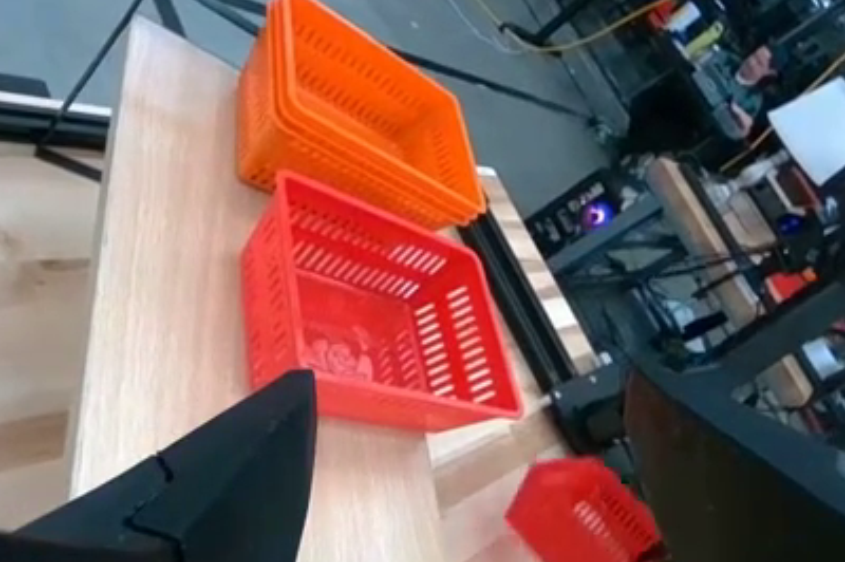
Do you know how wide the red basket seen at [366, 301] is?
It's about 155 mm across.
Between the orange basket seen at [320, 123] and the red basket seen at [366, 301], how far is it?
Estimated: 113 mm.
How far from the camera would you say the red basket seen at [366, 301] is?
I'd estimate 419 mm.
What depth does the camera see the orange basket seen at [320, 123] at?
It's roughly 362 mm from the lens.
